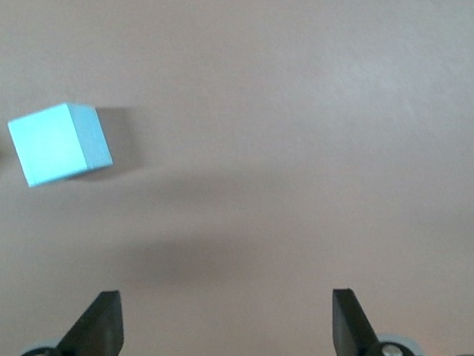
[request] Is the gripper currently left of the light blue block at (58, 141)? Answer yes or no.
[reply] no
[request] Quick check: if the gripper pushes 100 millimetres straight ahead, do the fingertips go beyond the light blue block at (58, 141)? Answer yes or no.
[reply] no
